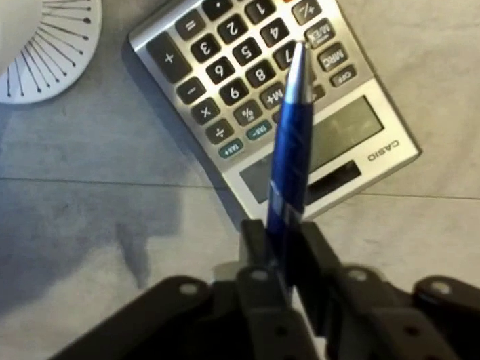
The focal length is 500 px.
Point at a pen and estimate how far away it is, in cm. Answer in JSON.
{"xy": [291, 155], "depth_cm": 15.3}
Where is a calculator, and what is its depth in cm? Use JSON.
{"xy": [212, 45], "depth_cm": 26.2}
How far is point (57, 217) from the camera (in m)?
0.33
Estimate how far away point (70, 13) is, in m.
0.27
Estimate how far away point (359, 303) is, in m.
0.11
